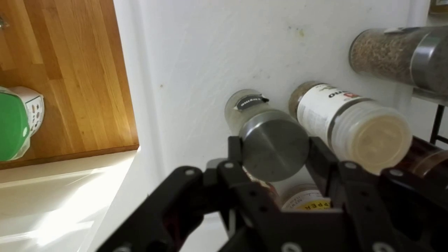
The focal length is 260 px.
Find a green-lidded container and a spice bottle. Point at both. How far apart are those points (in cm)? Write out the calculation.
Green-lidded container: at (13, 124), depth ≈ 96.1 cm
Spice bottle: at (268, 137), depth ≈ 15.6 cm
Offset across the image ≈ 81.9 cm
Depth offset = 96.1 − 15.6 = 80.5 cm
Straight-line distance = √(offset across the image² + depth offset²) = √(81.9² + 80.5²) = 114.8 cm
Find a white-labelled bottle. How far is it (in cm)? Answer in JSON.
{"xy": [344, 120], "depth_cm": 16.6}
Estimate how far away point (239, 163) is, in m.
0.127
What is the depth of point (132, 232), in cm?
8.3
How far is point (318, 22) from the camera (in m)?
0.232
